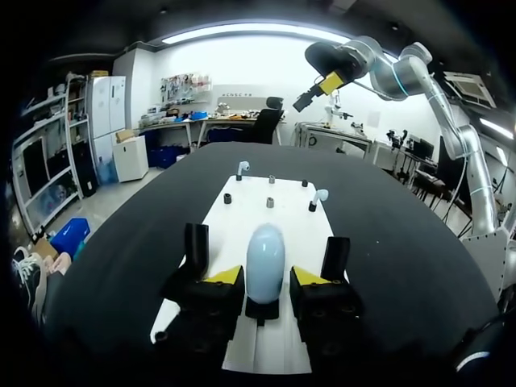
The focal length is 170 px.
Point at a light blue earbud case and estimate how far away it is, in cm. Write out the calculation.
Location: (265, 254)
Edges: (246, 264), (285, 264)
Apparent size = 285 - 246 = 39 px
Physical size ~ 2.2 cm
Distance = focal length * physical size / apparent size = 170 * 2.2 / 39 = 9.6 cm
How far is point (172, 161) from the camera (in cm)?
239.7
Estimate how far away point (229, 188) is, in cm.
27.6
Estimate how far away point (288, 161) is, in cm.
45.9
